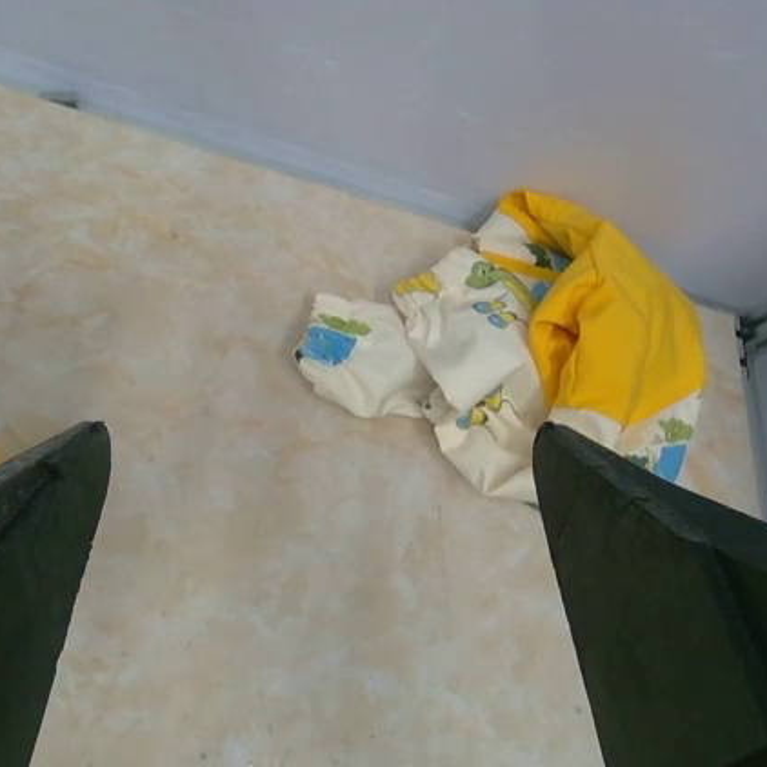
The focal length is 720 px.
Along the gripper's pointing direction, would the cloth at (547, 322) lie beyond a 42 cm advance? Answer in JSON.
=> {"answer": false}
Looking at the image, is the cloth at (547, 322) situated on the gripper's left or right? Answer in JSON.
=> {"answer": "right"}
